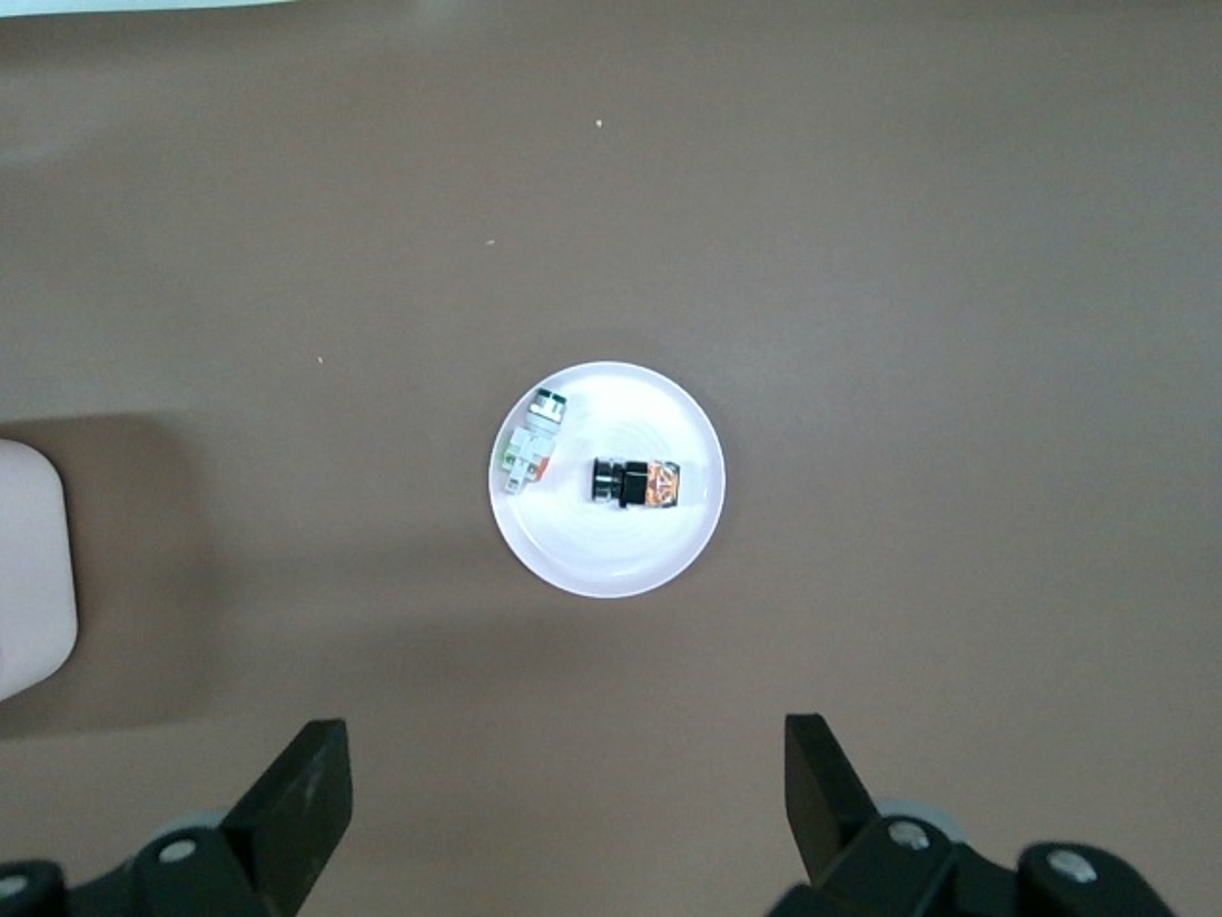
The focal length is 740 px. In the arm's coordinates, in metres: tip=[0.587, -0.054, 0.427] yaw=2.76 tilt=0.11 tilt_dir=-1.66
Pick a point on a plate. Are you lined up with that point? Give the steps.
Plate: pixel (592, 549)
Going straight down, the gripper lands at: (615, 531)
Gap right in the image ≈ -0.018 m
Gap up in the image ≈ -0.015 m
Image right, in the arm's axes = (cos(yaw), sin(yaw)) = (cos(2.76), sin(2.76)) = (-0.928, 0.372)
Image up, in the arm's axes = (-sin(yaw), cos(yaw)) = (-0.372, -0.928)
Move = gap right * image right + gap up * image up = -0.018 * (-0.928, 0.372) + (-0.015) * (-0.372, -0.928) = (0.022, 0.007) m
New position = tip + move = (0.587, -0.054) + (0.022, 0.007) = (0.609, -0.047) m
Length of the move = sqrt(0.022^2 + 0.007^2) = 0.023 m
Lined up (within 0.02 m)? 0.023 >= 0.02, so no
